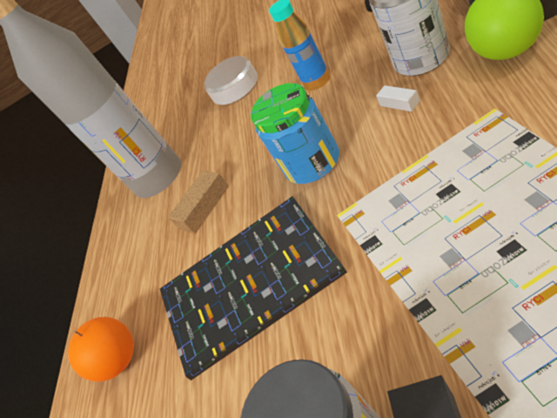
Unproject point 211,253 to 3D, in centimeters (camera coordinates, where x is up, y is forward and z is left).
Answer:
(-5.3, 62.6, 8.0)

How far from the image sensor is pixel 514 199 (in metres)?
0.50

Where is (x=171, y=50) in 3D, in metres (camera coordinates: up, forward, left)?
(0.325, 1.079, 0.221)

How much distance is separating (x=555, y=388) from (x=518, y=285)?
0.09m

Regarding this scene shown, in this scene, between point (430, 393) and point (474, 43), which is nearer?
point (430, 393)

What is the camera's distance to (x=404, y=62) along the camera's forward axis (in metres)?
0.66

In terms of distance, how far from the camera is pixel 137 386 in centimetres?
56.4

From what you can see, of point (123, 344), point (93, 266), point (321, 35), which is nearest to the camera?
point (123, 344)

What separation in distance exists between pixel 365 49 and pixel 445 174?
11.56 inches

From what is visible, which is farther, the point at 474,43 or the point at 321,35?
the point at 321,35

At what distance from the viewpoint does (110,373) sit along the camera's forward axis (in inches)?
21.85

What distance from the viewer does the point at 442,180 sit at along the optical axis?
55.0 cm

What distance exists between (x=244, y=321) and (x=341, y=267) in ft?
0.38

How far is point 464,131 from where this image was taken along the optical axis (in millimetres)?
578

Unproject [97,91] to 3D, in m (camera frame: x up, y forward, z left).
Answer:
(0.148, 0.664, 0.230)

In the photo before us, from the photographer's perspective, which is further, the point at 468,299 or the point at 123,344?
the point at 123,344

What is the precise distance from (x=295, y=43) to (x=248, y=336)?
1.296ft

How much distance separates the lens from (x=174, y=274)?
0.65m

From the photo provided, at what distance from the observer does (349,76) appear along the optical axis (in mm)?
741

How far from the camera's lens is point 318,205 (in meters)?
0.61

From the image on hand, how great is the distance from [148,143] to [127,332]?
0.28 metres

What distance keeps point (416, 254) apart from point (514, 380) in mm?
147

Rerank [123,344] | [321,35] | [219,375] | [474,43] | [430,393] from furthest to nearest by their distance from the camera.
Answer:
[321,35] → [474,43] → [123,344] → [219,375] → [430,393]
